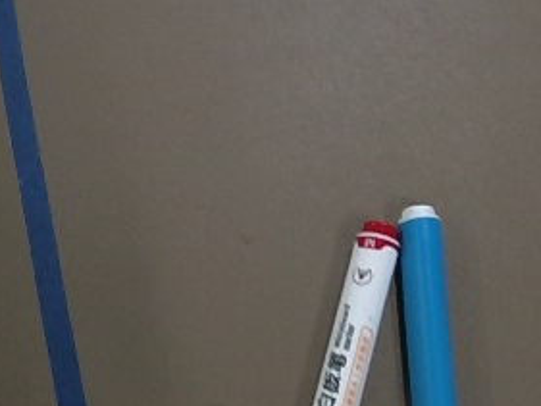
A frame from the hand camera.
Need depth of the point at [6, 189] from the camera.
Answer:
About 33.1 centimeters from the camera.
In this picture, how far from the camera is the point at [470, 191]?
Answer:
The camera is 33.6 centimeters from the point at [470, 191].
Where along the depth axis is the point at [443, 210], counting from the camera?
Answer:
Maybe 33.4 centimeters.
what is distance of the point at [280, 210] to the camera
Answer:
Looks like 33.2 centimeters.
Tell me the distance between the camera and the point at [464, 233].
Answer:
About 33.1 centimeters.
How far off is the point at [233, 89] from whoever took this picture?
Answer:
34.6 centimeters.
